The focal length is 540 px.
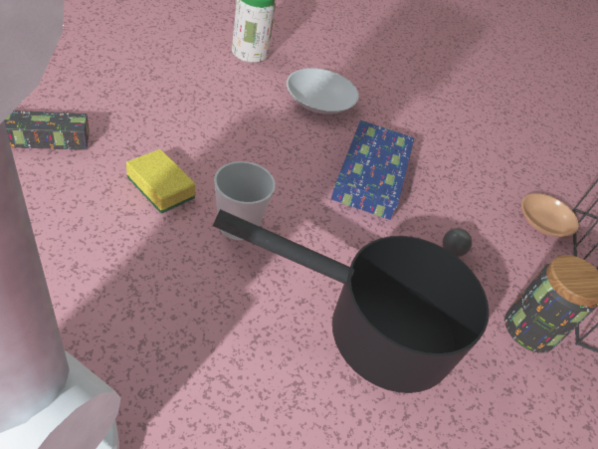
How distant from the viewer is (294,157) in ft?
2.946

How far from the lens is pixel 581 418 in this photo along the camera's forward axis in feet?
2.169

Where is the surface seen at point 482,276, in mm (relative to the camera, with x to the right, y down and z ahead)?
(271, 76, 793)

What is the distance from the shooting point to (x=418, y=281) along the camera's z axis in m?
0.732

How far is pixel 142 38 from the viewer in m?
1.061

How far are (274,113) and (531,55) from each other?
0.748 meters

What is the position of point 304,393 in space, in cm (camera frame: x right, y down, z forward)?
(0.7, 19.5, 61.7)

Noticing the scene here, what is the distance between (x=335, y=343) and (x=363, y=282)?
104 millimetres

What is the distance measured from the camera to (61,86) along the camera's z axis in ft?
2.999

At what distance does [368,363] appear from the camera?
0.620 meters

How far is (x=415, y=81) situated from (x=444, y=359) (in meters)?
0.723

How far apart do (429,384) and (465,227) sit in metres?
0.311

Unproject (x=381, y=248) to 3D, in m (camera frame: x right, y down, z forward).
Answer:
(0.106, 0.031, 0.687)

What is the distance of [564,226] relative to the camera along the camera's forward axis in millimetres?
894

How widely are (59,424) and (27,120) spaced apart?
55.2cm

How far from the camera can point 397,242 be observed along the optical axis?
0.688 m

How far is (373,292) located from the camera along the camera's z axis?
731 millimetres

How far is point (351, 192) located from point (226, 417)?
0.388 metres
